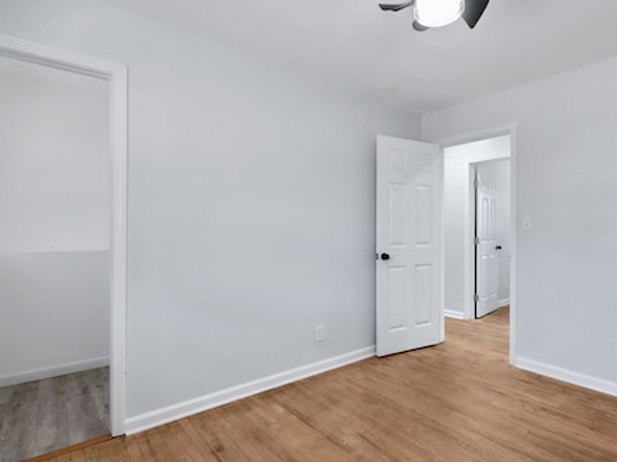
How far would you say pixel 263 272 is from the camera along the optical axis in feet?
9.32

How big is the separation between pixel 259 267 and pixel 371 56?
1824mm

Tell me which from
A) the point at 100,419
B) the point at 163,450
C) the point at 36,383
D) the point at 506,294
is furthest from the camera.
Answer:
the point at 506,294

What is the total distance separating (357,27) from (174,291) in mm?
2093

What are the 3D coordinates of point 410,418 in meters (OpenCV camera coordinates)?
(0.68, 1.24, 2.28)

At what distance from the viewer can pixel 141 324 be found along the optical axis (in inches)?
93.3

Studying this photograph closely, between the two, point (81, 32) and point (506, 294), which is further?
point (506, 294)

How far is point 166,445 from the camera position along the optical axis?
2168 mm

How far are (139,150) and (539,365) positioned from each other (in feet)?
11.3

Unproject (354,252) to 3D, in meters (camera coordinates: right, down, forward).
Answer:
(0.46, 0.21, 3.36)

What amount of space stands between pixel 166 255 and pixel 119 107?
0.92 metres

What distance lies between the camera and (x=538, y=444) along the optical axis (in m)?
1.89

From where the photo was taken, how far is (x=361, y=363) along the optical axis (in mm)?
3262

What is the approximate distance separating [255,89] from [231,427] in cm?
236

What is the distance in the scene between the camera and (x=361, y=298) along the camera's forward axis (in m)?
3.39

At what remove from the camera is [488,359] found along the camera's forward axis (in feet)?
10.4

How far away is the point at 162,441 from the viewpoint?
2.21m

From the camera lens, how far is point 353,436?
2119 millimetres

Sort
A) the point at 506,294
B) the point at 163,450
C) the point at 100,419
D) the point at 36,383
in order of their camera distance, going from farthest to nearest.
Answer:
the point at 506,294, the point at 36,383, the point at 100,419, the point at 163,450

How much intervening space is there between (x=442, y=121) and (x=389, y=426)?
299cm

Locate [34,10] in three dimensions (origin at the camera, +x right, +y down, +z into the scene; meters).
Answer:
(-1.42, -1.16, 2.12)

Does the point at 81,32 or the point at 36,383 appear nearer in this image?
the point at 81,32

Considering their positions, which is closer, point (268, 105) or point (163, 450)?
point (163, 450)
